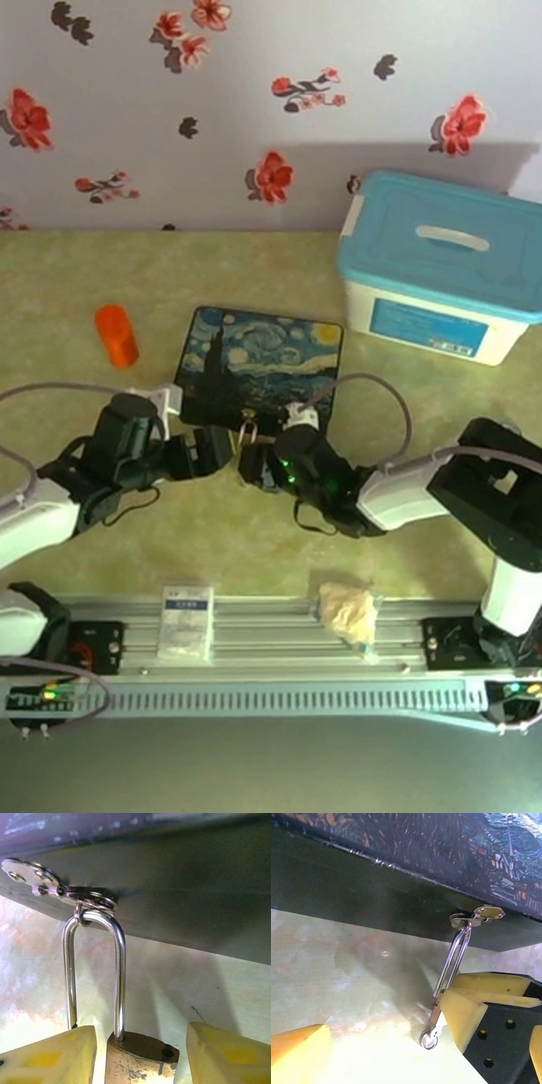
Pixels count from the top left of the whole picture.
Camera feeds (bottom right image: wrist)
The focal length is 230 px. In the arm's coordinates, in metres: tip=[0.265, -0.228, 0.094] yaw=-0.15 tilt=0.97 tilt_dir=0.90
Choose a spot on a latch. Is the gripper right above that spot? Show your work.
Latch: pixel (477, 917)
Going straight down, the gripper lands at: (362, 1019)
Gap right in the image ≈ 0.040 m
Gap up in the image ≈ 0.063 m
Image right, in the arm's axes = (cos(yaw), sin(yaw)) = (cos(-0.15), sin(-0.15)) = (0.989, -0.149)
Image up, in the arm's axes = (-sin(yaw), cos(yaw)) = (0.149, 0.989)
Move = gap right × image right + gap up × image up = 0.040 × (0.989, -0.149) + 0.063 × (0.149, 0.989) = (0.049, 0.056) m
Target = tip + move = (0.265, -0.228) + (0.049, 0.056) = (0.314, -0.172) m
Length of the move = √(0.049² + 0.056²) = 0.074 m
Lined up (within 0.02 m)? 0.074 ≥ 0.02, so no
